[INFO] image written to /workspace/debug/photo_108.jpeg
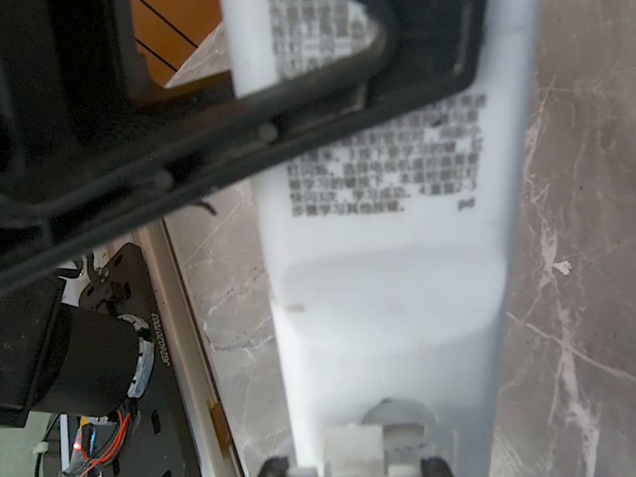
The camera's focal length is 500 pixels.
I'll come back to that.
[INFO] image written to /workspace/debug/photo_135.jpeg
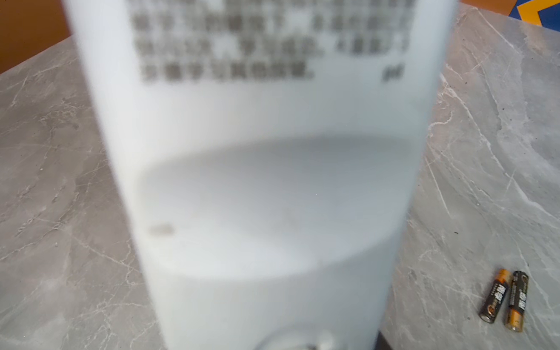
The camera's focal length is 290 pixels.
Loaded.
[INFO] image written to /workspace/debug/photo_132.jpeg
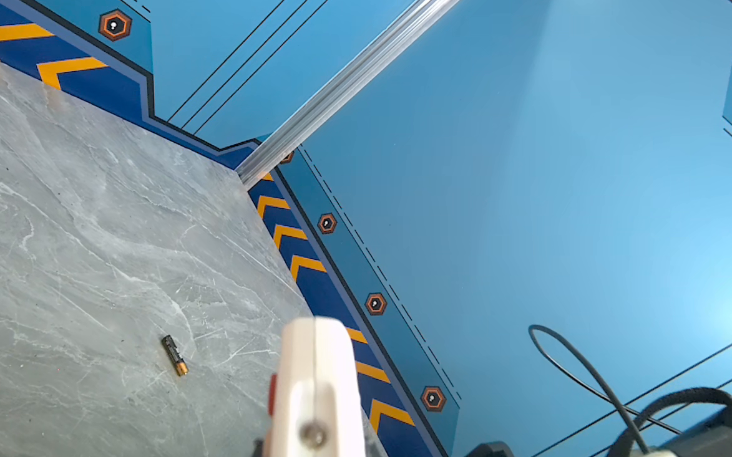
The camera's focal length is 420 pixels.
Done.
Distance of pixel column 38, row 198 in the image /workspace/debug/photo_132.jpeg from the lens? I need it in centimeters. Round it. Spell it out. forty centimetres
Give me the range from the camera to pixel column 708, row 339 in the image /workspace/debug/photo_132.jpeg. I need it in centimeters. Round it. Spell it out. seventy-one centimetres
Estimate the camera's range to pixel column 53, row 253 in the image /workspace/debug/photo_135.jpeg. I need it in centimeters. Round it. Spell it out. twenty-eight centimetres
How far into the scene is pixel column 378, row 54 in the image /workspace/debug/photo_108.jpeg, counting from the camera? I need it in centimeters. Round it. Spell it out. six centimetres
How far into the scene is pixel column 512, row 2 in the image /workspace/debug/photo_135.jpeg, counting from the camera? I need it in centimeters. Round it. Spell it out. forty-three centimetres
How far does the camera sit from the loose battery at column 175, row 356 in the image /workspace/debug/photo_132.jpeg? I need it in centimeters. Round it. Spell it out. forty-three centimetres
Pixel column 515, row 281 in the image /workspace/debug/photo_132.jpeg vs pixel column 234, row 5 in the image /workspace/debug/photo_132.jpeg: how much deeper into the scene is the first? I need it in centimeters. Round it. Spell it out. seventeen centimetres
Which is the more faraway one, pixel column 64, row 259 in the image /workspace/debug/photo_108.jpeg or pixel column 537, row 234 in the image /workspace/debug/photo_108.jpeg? pixel column 537, row 234 in the image /workspace/debug/photo_108.jpeg
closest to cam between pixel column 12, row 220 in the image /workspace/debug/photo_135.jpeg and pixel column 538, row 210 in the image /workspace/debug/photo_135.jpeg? pixel column 538, row 210 in the image /workspace/debug/photo_135.jpeg
